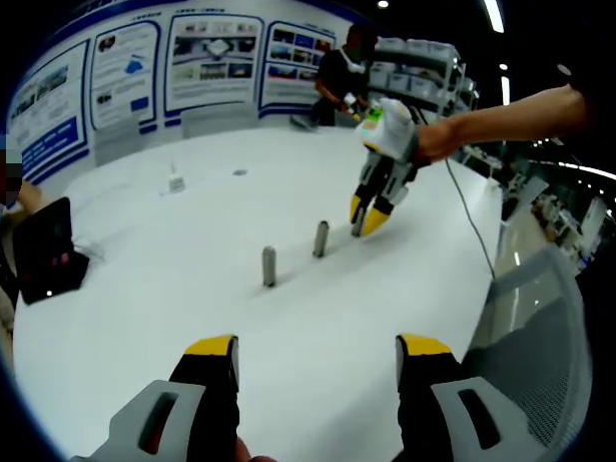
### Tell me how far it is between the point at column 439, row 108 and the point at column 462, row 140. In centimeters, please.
About 211.2 cm apart.

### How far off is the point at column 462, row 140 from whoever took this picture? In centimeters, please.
I'd estimate 24.7 cm.

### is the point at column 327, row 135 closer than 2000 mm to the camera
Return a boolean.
True

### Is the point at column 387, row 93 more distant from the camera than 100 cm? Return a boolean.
True

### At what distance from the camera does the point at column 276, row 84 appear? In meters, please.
Somewhere near 1.963 m.

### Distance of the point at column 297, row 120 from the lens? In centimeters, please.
Its depth is about 102.7 cm.

